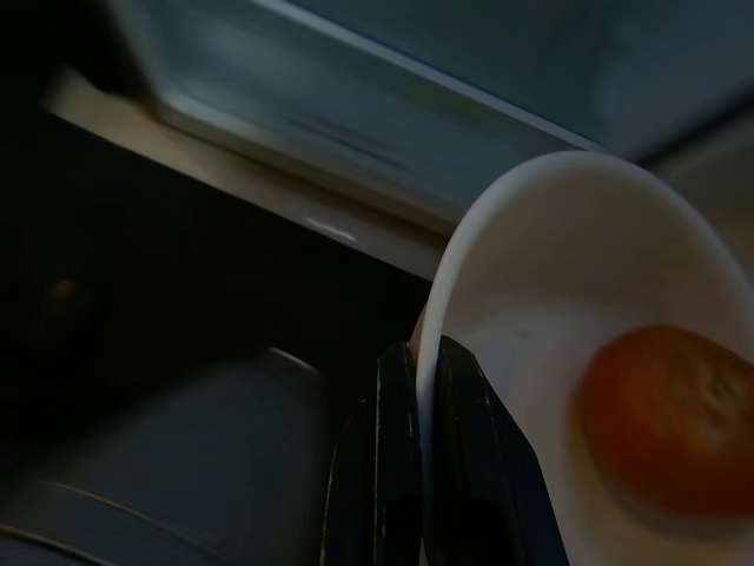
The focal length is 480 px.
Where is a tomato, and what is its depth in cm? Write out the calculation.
Location: (666, 395)
Edges: (665, 326), (665, 508)
Span in pixels = 508 - 326 = 182 px
True span ≈ 5.3 cm
Distance from the camera = focal length · true span / span in pixels = 480 · 5.3 / 182 = 14.0 cm
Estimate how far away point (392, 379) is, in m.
0.084
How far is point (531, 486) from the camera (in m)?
0.067
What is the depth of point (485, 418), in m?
0.074
